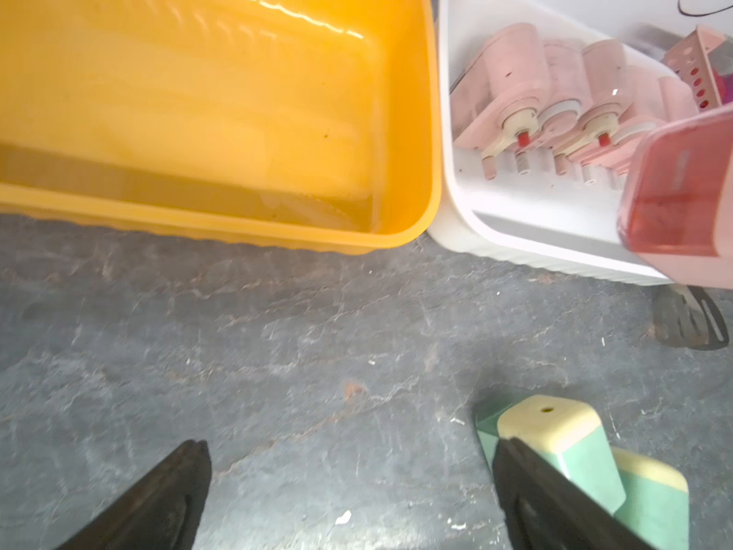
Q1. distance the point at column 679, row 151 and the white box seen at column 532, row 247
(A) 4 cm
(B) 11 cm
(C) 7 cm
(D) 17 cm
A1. (B)

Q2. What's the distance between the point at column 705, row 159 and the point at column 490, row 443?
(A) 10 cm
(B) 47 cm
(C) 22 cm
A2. (C)

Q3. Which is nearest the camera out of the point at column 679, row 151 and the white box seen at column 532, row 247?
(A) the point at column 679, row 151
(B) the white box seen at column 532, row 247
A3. (A)

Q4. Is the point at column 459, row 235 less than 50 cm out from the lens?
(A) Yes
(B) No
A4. (A)

